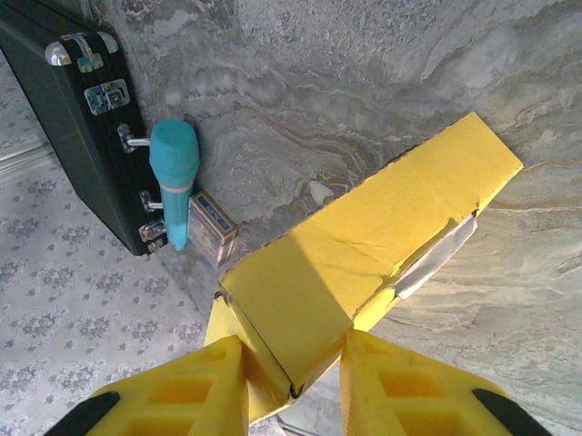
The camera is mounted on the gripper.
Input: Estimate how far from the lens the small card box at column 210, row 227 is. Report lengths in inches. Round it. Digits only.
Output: 15
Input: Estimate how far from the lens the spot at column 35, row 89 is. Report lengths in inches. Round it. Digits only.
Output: 16
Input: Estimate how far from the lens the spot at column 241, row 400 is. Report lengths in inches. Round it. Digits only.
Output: 3
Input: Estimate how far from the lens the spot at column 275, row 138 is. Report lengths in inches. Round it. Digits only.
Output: 10
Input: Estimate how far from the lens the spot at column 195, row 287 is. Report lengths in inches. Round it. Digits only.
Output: 25
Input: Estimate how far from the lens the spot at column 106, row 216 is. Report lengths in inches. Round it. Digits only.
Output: 20
